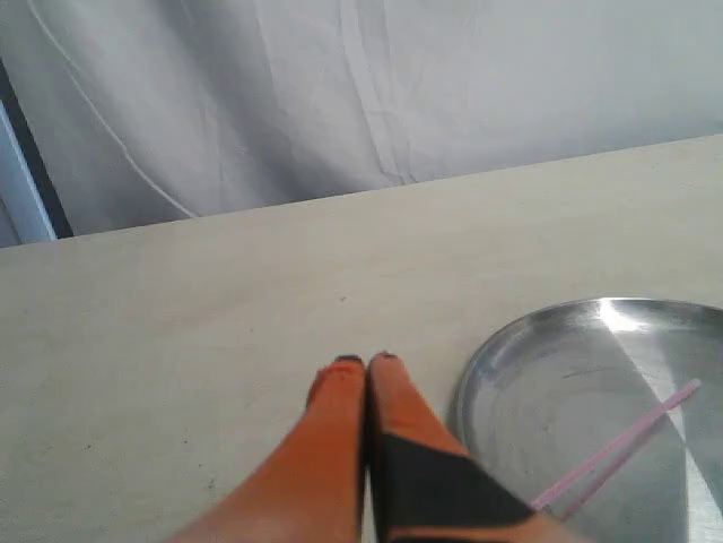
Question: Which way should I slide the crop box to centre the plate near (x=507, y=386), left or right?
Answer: Right.

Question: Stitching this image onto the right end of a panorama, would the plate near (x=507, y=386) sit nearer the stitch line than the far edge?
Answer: No.

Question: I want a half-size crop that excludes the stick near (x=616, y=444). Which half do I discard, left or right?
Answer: Right.

